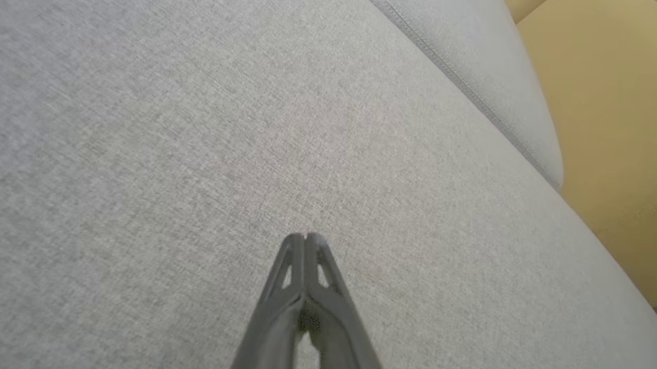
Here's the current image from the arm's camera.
| range to the point at column 231, row 71 | 6.6 inches |
| depth of the point at column 35, row 206 | 3.7 inches |
| the point at column 373, row 40 vs the point at column 16, row 162 farther | The point at column 373, row 40 |
| the point at column 255, row 92 vs the point at column 4, row 244 closest | The point at column 4, row 244 |
| lens-to-point at column 633, row 56 distance | 33.3 inches |
| straight-line distance the point at column 255, row 92 to the point at column 373, row 40 | 6.2 inches |
| Distance (the point at column 4, row 244, the point at column 16, row 162) | 1.0 inches |
